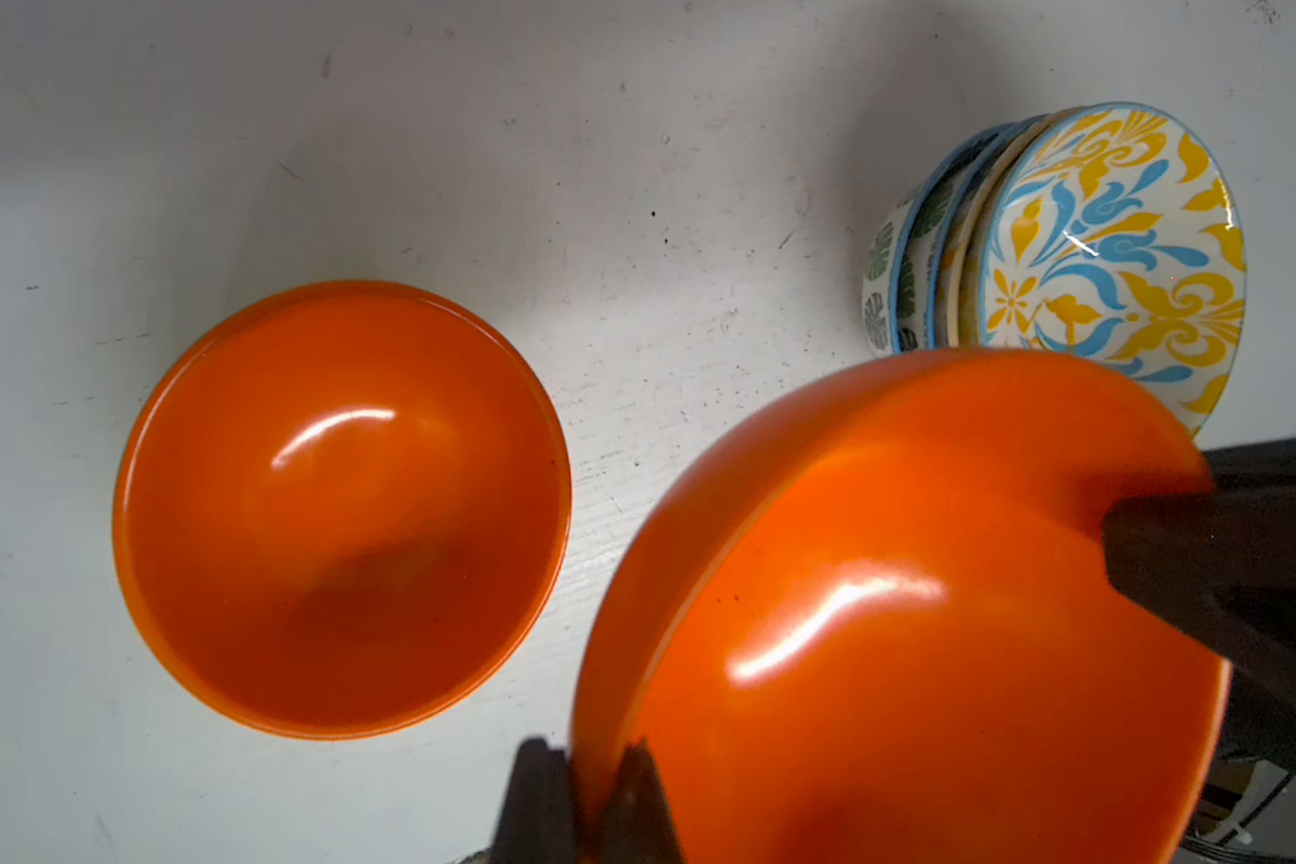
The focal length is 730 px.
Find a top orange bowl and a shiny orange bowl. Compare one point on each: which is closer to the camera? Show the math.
Top orange bowl: pixel (341, 485), depth: about 23.4 cm
Shiny orange bowl: pixel (925, 728), depth: about 13.6 cm
Comparison: 13.6 < 23.4
Answer: shiny orange bowl
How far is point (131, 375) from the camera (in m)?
0.234
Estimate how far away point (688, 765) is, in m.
0.128
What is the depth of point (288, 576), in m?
0.220
